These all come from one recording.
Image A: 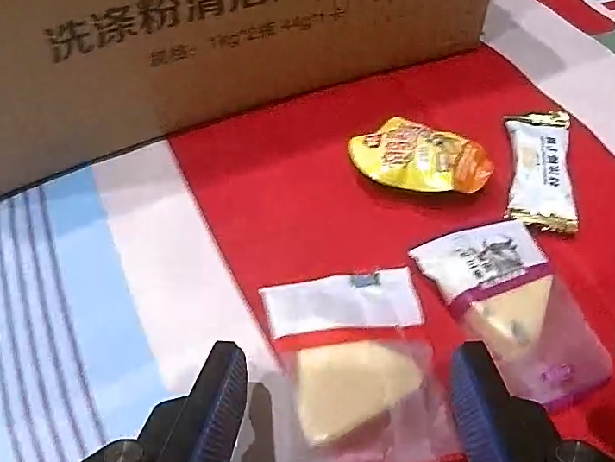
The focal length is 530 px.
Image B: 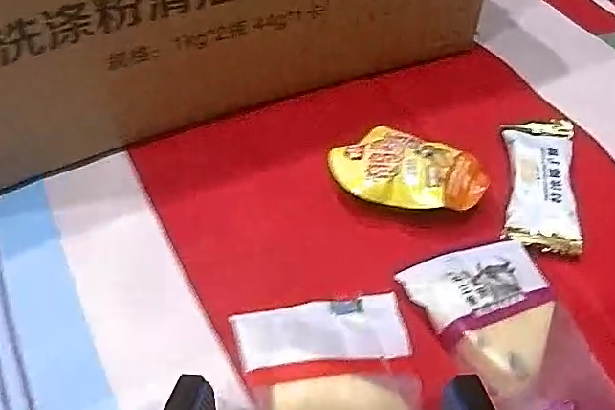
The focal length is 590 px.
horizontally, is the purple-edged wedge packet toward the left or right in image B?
right
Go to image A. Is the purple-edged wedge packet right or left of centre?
right
